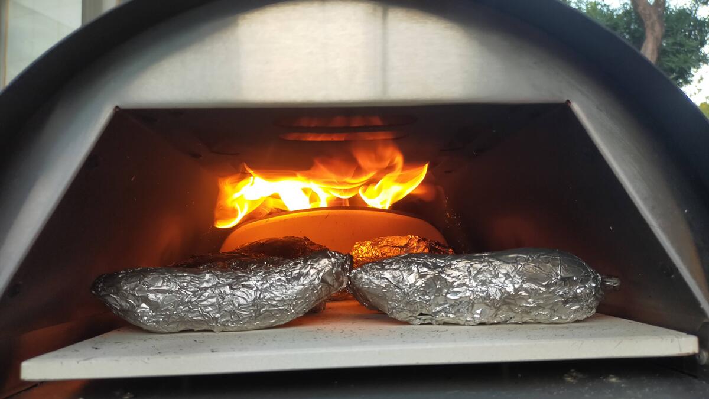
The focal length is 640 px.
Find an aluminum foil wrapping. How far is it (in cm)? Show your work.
Location: (481, 286)
Endpoints: (350, 286), (615, 285)
Size in the image = √((615 − 350)² + (286 − 285)²) = 265 px
Physical size ≈ 17.0 cm
Depth = focal length × physical size / size in the image = 640 × 17.0 / 265 = 41.1 cm
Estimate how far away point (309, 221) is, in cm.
59.4
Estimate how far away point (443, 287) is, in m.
0.413
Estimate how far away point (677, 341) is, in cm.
35.9
